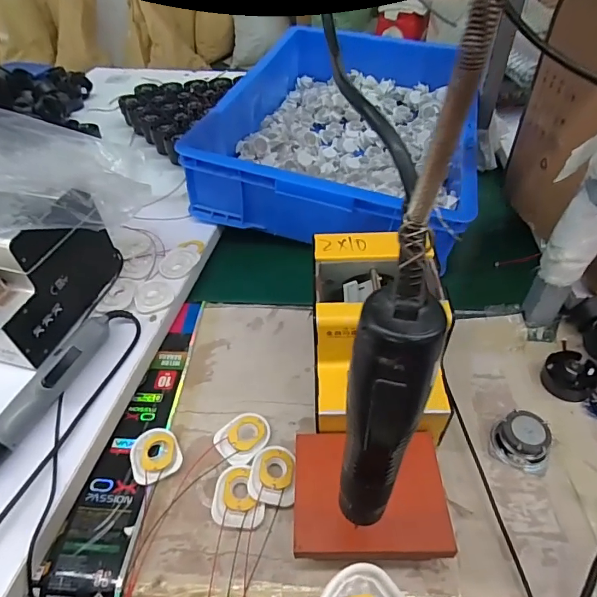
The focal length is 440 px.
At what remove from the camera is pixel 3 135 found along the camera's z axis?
62.2 centimetres

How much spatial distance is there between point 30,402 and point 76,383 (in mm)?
57

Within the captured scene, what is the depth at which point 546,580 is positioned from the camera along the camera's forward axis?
365 mm

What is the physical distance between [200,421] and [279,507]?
0.135 meters

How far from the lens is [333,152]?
31.06 inches

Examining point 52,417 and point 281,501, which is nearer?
point 281,501

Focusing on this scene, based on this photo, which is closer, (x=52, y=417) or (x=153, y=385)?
(x=52, y=417)

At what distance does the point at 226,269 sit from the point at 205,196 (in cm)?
11.5

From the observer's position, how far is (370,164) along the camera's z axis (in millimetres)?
756

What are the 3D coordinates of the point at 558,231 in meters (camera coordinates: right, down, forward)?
(0.275, -0.071, 0.463)

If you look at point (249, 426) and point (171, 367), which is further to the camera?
point (171, 367)

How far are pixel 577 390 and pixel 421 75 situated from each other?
761 millimetres

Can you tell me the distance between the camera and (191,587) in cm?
37.8

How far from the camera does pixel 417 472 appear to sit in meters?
0.398

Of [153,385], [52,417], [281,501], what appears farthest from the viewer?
[153,385]

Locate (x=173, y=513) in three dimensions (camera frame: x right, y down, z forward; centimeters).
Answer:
(-12.0, 20.5, 41.9)

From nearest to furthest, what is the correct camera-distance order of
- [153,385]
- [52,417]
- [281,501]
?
[281,501], [52,417], [153,385]

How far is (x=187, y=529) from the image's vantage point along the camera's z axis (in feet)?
1.348

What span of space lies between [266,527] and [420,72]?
94.7cm

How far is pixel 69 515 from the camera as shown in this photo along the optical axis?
16.55 inches

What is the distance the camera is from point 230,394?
0.514 metres

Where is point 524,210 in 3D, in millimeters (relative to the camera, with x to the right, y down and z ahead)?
(332, -130, 644)

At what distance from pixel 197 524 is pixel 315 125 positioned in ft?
2.482
